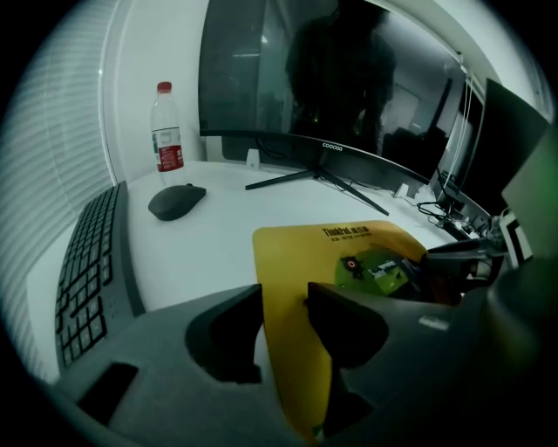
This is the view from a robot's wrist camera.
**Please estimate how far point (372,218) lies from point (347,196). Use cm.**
9.0 centimeters

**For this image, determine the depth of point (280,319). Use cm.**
9.1 centimeters

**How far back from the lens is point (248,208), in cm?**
21.1 centimeters

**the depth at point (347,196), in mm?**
306 millimeters

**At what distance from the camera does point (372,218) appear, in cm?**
23.9 centimeters

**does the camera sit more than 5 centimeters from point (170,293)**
yes

